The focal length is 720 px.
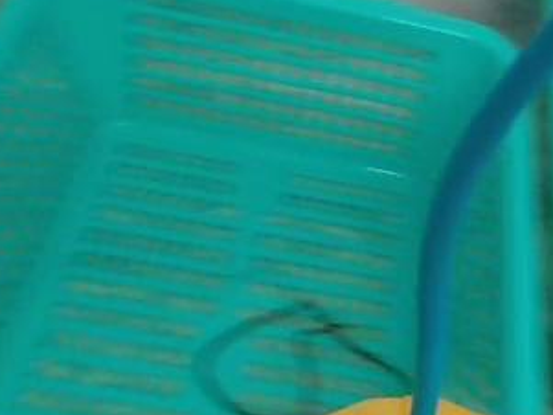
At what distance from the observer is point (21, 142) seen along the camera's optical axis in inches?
14.55

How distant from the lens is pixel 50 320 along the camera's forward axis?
38.2cm

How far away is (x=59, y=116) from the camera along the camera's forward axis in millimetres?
402

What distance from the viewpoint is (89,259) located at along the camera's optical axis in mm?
403

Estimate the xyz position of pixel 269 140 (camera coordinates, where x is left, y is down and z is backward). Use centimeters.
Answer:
(0.3, -4.2, -44.8)

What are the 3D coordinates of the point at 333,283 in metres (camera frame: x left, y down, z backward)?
(-0.032, 0.042, -0.402)

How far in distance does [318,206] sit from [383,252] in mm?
47

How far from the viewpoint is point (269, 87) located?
42.3cm

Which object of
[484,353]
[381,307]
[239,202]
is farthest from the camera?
[239,202]

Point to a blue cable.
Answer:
[530,76]

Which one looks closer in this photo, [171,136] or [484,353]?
[484,353]

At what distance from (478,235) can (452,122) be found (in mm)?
92

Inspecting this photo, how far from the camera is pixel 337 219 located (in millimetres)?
426

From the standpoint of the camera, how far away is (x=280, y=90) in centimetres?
42.4

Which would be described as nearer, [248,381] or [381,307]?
[248,381]

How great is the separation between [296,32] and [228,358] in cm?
17.7

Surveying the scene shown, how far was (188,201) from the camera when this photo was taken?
427 mm

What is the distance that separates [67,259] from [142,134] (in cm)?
9.1
